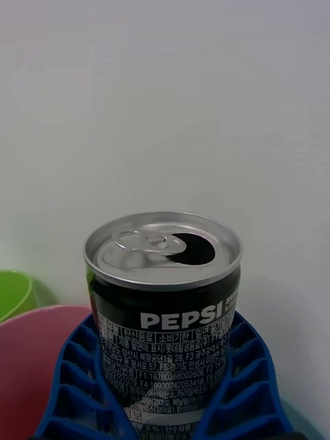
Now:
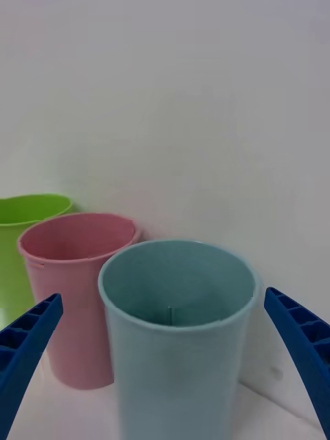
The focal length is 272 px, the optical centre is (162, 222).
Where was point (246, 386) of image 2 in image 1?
out of view
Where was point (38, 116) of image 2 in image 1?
out of view
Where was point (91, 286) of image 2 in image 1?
out of view
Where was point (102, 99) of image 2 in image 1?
[50, 142]
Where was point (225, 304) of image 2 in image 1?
out of view
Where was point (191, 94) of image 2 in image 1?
[184, 127]
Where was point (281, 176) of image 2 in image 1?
out of view
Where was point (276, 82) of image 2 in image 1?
out of view
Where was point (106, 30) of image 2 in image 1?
[39, 40]
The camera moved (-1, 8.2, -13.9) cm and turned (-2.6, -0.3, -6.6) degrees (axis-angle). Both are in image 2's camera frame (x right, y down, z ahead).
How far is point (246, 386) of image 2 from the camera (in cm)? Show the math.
Same point in image 1: out of view, so can't triangulate
Depth ≈ 40.6 cm
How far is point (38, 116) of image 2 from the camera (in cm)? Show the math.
Same point in image 1: out of view, so can't triangulate
Depth ≈ 51.9 cm
